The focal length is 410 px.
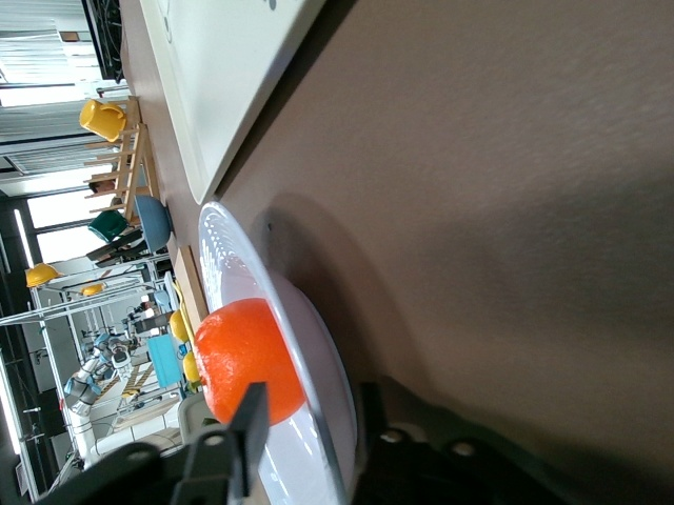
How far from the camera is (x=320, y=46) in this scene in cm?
14.6

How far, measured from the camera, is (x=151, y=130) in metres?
0.82

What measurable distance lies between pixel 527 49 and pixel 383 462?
9.9 cm

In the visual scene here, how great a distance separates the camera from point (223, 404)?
19.9cm

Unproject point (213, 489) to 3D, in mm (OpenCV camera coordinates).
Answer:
(-27, 51, 88)

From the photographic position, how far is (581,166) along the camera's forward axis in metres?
0.07

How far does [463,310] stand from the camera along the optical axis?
113 mm

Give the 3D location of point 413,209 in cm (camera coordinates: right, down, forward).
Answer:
(2.2, -1.3, 12.2)

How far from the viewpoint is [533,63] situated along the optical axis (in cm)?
7.8

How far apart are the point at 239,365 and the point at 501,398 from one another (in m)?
0.13

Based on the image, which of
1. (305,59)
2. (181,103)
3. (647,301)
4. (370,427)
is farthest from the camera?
(181,103)

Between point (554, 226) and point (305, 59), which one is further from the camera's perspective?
point (305, 59)

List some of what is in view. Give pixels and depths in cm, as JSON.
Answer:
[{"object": "orange", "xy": [249, 363], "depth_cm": 19.5}]

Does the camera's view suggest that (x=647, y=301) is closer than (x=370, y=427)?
Yes

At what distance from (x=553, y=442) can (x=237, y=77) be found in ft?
0.72

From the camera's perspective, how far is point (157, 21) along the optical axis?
0.39m

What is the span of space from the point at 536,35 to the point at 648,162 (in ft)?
0.10

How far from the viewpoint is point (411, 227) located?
0.12 metres
